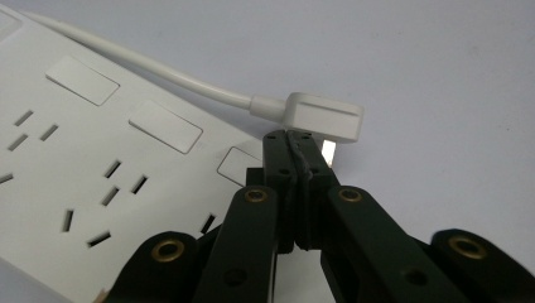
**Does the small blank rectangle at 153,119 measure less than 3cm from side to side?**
Yes.

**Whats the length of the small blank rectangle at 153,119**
About 3.0cm.

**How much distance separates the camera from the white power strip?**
About 11.1cm.

